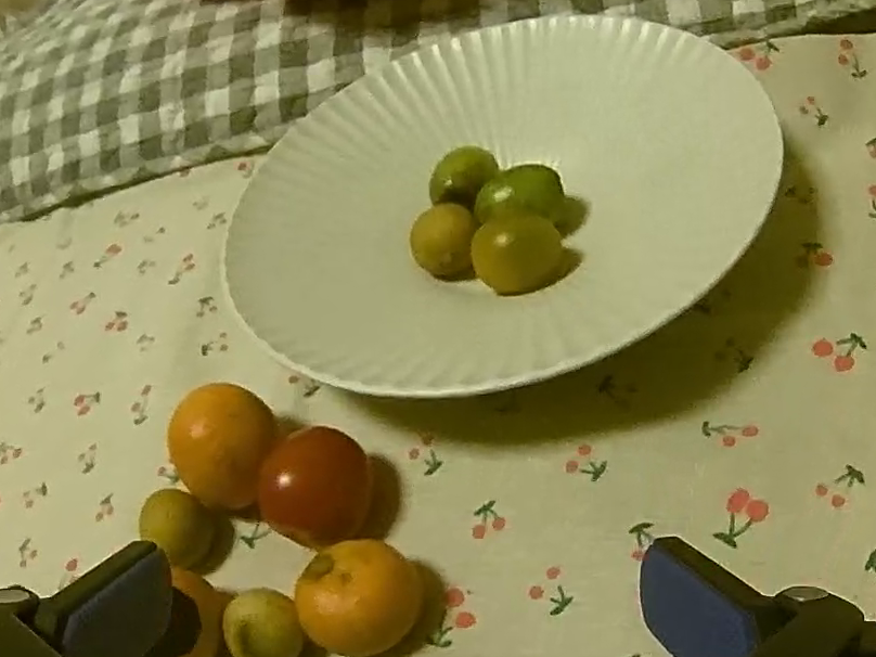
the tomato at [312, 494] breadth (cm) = 3.5
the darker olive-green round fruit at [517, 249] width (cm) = 3.2
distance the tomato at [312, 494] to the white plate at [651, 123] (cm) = 19.4
